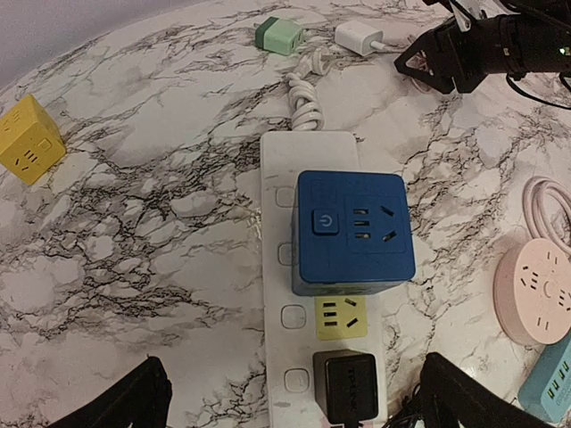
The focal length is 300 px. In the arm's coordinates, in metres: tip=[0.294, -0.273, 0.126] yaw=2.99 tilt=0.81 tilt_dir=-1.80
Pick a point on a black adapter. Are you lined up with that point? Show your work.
Black adapter: pixel (343, 374)
Where the gripper would land if it went straight down: (283, 356)
Offset right in the picture ~ 0.027 m
Offset up in the picture ~ -0.007 m
Picture right, in the arm's axes = (cos(yaw), sin(yaw)) = (cos(2.99), sin(2.99)) = (-0.989, 0.151)
Picture up, in the arm's axes = (-sin(yaw), cos(yaw)) = (-0.151, -0.989)
Move = offset right * picture right + offset up * picture up = 0.027 * (-0.989, 0.151) + (-0.007) * (-0.151, -0.989) = (-0.026, 0.011) m
Target = tip + move = (0.294, -0.273) + (-0.026, 0.011) = (0.268, -0.262) m
Length of the move = sqrt((-0.026)**2 + 0.011**2) = 0.028 m
Lined up (within 0.02 m)? 0.028 >= 0.02, so no
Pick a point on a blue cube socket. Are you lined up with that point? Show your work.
Blue cube socket: pixel (351, 241)
Where the gripper would land if it went straight down: (283, 356)
Offset right in the picture ~ 0.031 m
Offset up in the picture ~ 0.057 m
Picture right, in the arm's axes = (cos(yaw), sin(yaw)) = (cos(2.99), sin(2.99)) = (-0.989, 0.151)
Picture up, in the arm's axes = (-sin(yaw), cos(yaw)) = (-0.151, -0.989)
Move = offset right * picture right + offset up * picture up = 0.031 * (-0.989, 0.151) + 0.057 * (-0.151, -0.989) = (-0.039, -0.052) m
Target = tip + move = (0.294, -0.273) + (-0.039, -0.052) = (0.255, -0.325) m
Length of the move = sqrt((-0.039)**2 + (-0.052)**2) = 0.065 m
Lined up (within 0.02 m)? 0.065 >= 0.02, so no
